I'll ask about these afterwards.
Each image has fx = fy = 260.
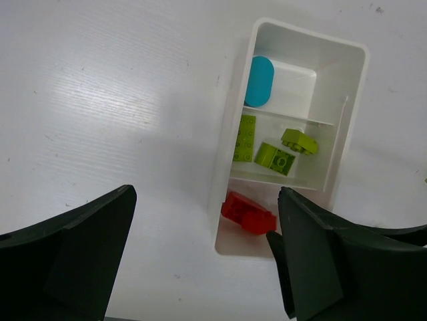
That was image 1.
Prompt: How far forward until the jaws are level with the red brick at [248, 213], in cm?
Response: ~8.5 cm

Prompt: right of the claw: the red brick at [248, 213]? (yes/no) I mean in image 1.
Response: yes

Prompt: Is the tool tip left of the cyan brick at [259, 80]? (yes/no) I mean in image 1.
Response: yes

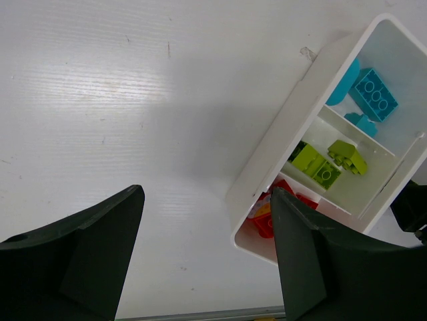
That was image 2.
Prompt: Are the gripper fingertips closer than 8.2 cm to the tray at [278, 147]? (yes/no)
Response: no

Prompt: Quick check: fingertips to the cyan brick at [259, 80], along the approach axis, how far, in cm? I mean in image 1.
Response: ~21.3 cm

